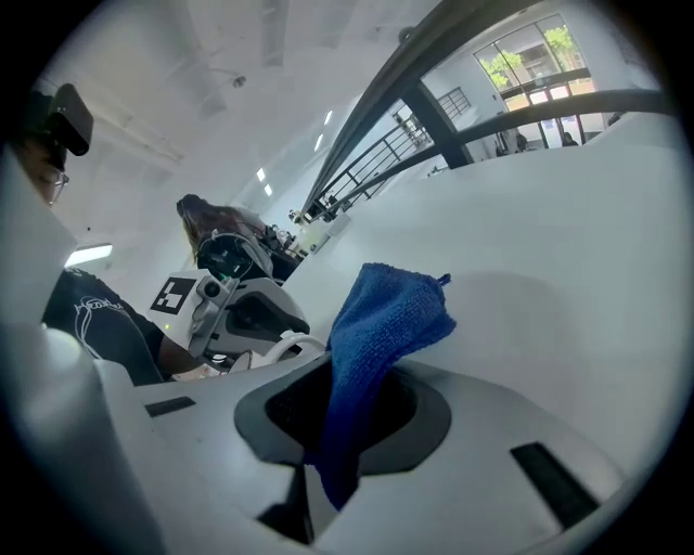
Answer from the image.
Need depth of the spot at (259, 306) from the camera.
17.1 centimetres.
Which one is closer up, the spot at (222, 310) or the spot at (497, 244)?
The spot at (497, 244).
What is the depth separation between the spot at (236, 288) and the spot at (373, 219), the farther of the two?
25.7 centimetres.
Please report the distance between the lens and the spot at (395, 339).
7.6 centimetres.
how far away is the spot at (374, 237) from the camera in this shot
35.3 centimetres.
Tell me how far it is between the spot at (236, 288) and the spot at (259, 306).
4.1 centimetres.
